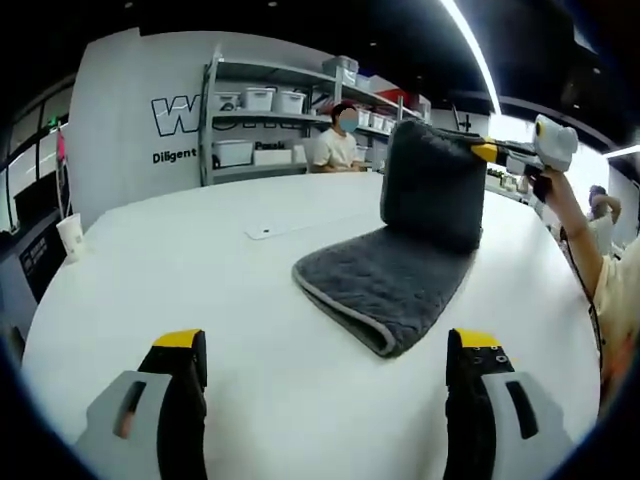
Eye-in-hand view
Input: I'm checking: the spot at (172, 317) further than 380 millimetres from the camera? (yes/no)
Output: no
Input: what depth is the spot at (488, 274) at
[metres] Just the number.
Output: 0.256
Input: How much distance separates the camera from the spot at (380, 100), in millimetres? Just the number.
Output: 2859
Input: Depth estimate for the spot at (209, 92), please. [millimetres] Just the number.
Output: 1318
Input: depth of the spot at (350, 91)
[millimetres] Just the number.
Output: 2512
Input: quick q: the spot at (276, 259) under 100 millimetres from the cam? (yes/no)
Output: no
